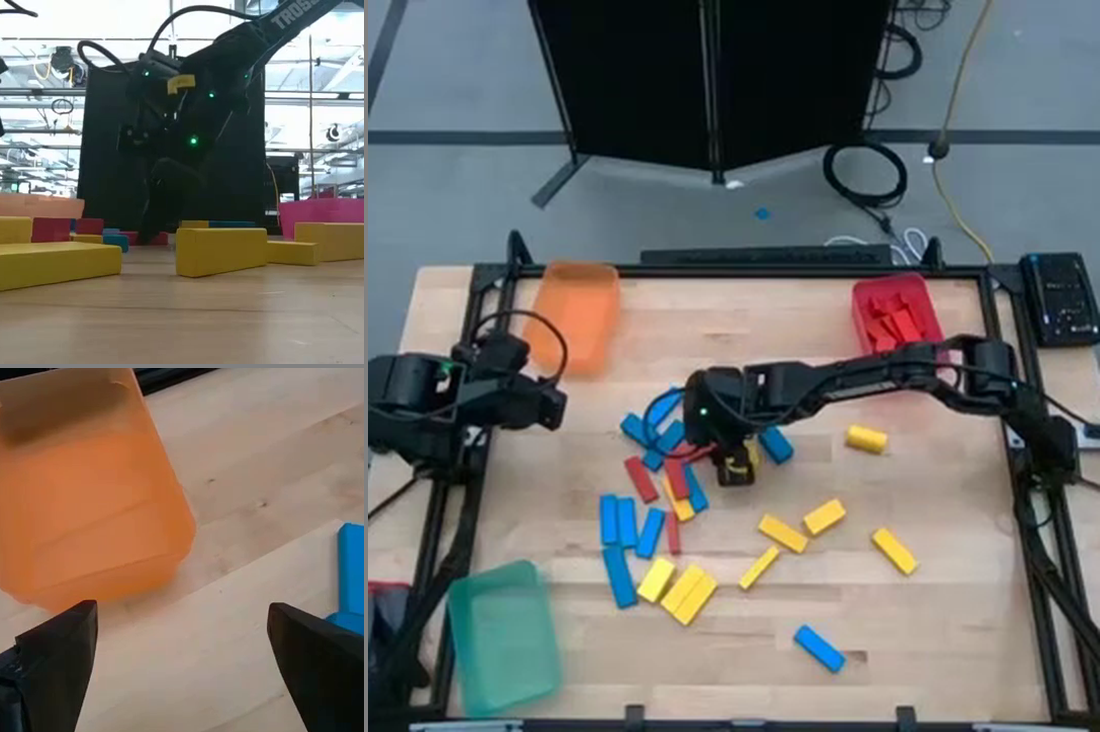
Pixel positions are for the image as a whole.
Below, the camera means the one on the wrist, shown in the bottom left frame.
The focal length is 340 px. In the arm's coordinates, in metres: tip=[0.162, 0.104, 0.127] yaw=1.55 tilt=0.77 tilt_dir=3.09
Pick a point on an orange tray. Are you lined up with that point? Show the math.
Orange tray: at (79, 494)
Where the gripper would land if lowered straight down: (162, 673)
Offset right in the image ≈ -0.071 m
Offset up in the image ≈ 0.153 m
Image right, in the arm's axes = (cos(yaw), sin(yaw)) = (cos(1.55), sin(1.55)) = (0.021, 1.000)
Image up, in the arm's axes = (-sin(yaw), cos(yaw)) = (-1.000, 0.021)
Move = offset right × image right + offset up × image up = -0.071 × (0.021, 1.000) + 0.153 × (-1.000, 0.021) = (-0.154, -0.068) m
New position = tip + move = (0.162, 0.104) + (-0.154, -0.068) = (0.008, 0.036) m
Distance to move = √((-0.154)² + (-0.068)²) = 0.168 m
Lined up (within 0.02 m)? 0.168 ≥ 0.02, so no
